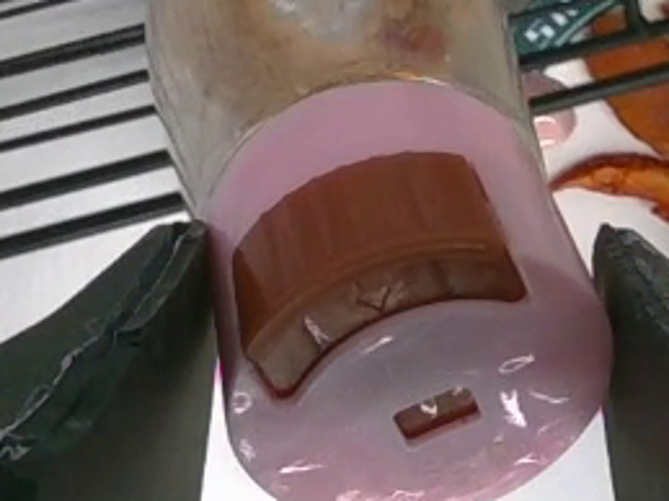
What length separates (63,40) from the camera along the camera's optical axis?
1.327ft

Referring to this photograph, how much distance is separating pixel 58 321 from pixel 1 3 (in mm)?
316

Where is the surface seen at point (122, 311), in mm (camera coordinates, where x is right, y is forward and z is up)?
(-20, 112, -6)

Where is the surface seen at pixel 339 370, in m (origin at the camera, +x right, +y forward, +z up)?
(0.001, 0.123, -0.013)

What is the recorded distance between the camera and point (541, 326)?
0.407ft

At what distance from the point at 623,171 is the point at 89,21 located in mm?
207

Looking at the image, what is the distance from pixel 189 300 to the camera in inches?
5.00

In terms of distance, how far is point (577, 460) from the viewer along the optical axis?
0.485m

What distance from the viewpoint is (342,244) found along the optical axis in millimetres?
123

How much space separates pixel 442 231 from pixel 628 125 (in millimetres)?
316

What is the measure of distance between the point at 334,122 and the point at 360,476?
0.042 meters

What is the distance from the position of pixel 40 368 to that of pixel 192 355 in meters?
0.031

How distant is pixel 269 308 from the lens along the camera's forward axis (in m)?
0.125

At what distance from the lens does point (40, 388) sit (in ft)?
0.308

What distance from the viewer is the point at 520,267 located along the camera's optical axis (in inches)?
4.83

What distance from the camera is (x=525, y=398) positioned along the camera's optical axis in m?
0.130

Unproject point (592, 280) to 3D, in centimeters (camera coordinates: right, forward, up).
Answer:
(3.2, 13.9, -0.4)
